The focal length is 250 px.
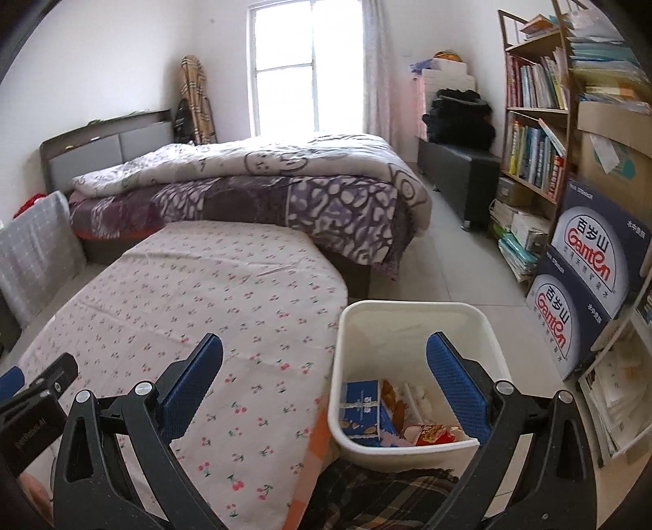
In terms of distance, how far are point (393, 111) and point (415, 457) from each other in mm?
2575

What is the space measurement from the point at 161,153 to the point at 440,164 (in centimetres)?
208.5

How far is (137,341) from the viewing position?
29.5cm

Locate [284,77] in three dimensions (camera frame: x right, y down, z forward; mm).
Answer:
(-445, -2025, 2099)

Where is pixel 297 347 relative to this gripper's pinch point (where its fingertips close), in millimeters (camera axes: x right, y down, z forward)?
(-37, 63, 170)

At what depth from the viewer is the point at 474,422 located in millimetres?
59

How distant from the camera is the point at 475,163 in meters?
0.941

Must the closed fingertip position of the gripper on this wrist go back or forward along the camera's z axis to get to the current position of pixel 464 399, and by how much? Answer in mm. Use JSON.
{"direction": "back", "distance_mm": 61}

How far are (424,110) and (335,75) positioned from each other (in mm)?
1062

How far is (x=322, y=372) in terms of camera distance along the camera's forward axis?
26.8 cm

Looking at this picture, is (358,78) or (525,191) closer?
(525,191)

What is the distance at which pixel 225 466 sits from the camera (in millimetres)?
169

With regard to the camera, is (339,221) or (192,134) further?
(192,134)

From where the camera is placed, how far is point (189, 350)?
0.958 feet

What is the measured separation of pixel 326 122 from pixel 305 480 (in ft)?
9.030

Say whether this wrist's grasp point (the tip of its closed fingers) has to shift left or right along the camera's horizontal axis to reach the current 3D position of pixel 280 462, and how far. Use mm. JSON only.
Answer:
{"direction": "left", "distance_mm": 44}

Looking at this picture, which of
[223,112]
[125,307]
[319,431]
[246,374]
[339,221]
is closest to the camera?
[319,431]

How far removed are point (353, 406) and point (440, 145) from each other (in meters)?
1.616

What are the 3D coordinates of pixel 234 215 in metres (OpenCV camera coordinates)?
(-0.251, -0.143, 0.644)

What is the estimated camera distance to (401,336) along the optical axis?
1.271 ft

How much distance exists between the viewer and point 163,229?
0.638 metres

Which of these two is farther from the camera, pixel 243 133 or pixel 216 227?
pixel 243 133

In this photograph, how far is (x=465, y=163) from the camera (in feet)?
3.305

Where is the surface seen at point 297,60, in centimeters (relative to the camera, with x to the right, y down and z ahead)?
(-30.2, -217.9, 198.0)

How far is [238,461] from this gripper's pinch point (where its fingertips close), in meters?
0.177

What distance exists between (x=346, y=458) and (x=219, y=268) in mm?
381

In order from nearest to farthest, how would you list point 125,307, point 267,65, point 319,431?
point 319,431, point 125,307, point 267,65
